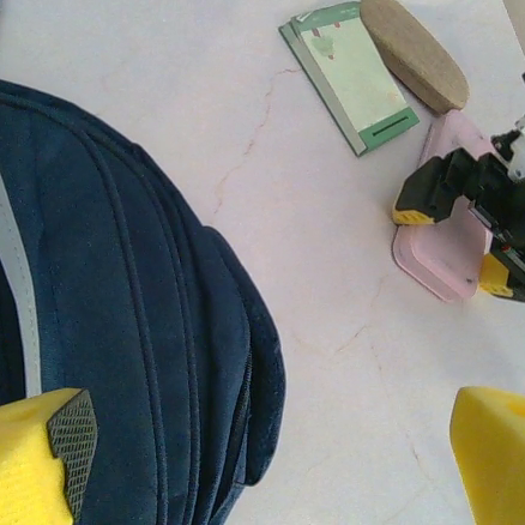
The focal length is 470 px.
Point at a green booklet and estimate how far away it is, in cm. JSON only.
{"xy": [348, 76], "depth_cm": 45.1}
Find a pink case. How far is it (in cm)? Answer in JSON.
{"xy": [439, 249], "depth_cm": 42.8}
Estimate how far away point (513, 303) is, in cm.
50.3
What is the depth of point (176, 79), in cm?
37.2
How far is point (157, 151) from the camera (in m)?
0.346
